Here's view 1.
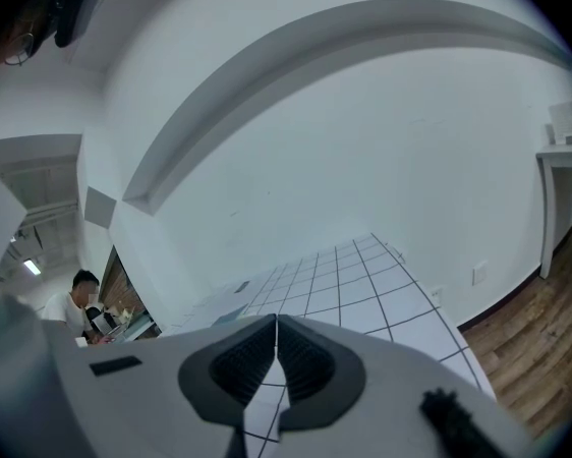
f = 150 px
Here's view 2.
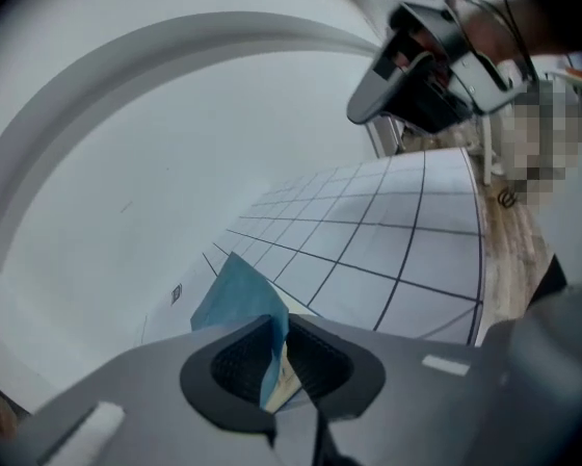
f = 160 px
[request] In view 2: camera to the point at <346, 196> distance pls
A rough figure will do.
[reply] 11 inches.
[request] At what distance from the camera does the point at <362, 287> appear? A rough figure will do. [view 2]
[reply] 5 inches.
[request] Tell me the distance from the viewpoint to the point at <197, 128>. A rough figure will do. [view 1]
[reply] 22 inches.
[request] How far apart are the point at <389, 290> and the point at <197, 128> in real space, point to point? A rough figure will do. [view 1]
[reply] 34 inches.
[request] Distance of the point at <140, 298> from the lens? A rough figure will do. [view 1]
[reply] 30 inches.
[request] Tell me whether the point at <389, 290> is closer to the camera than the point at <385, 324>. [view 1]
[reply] No.
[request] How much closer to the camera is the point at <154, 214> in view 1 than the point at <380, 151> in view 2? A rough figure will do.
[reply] 20 inches.
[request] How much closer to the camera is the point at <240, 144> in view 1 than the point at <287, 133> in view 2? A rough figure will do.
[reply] 5 inches.
